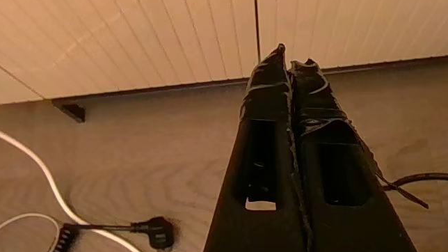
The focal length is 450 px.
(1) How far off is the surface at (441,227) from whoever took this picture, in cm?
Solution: The surface at (441,227) lies at roughly 68.1 cm from the camera.
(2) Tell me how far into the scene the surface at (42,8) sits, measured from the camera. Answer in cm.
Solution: The surface at (42,8) appears at a camera distance of 43.3 cm.
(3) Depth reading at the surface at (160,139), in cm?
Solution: From the viewpoint of this photo, the surface at (160,139) is 81.3 cm away.
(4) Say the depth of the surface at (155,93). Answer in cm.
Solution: The surface at (155,93) is at a depth of 83.4 cm.
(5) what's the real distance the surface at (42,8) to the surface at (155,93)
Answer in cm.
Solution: The distance separating the surface at (42,8) and the surface at (155,93) is roughly 40.8 cm.
